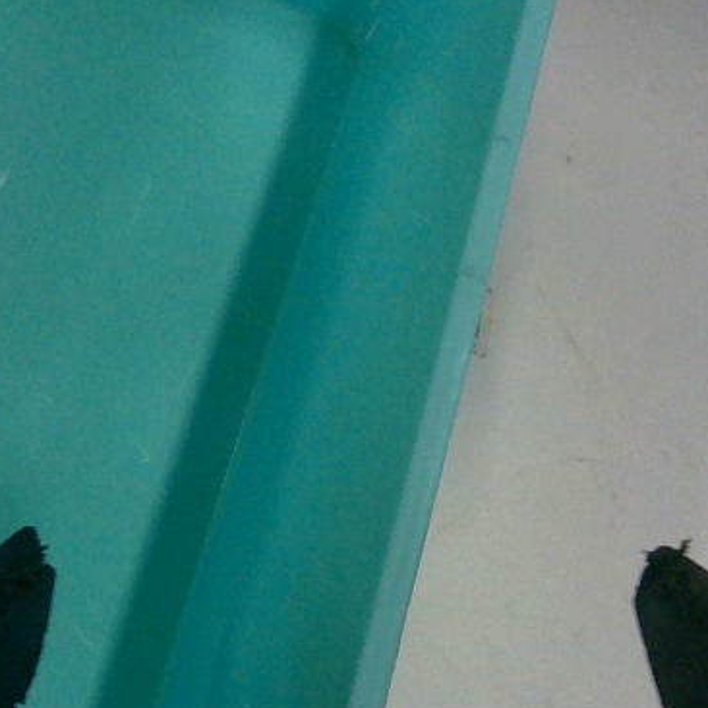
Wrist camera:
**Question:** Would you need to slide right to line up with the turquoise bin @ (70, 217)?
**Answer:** nope

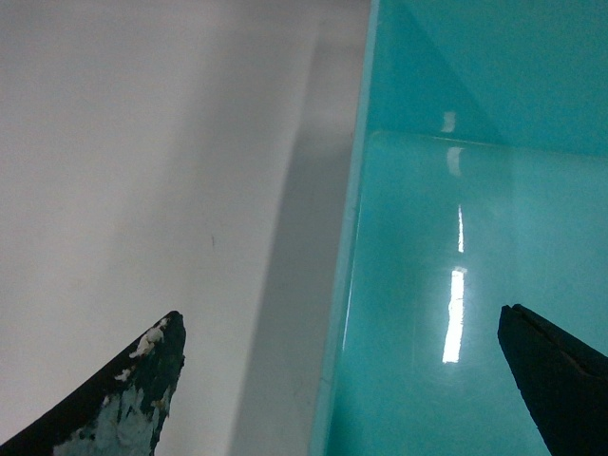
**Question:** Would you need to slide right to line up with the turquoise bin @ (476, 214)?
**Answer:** yep

